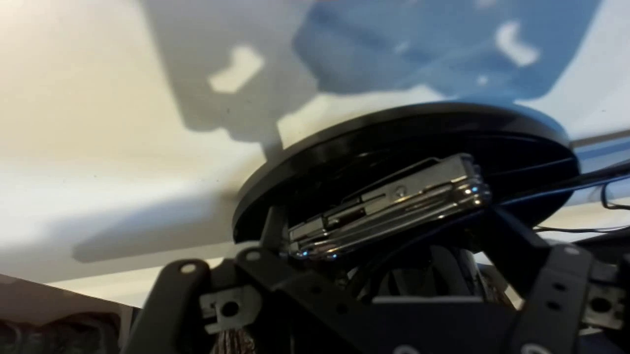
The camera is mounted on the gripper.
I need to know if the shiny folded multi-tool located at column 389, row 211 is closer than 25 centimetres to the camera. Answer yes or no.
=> Yes
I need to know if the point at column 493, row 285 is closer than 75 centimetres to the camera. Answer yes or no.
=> Yes
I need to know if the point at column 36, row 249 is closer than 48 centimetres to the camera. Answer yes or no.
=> Yes
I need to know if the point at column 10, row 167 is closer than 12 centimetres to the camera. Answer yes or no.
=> No
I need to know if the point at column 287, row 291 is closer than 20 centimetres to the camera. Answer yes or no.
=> Yes
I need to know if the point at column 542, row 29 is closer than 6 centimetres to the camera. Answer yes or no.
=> No
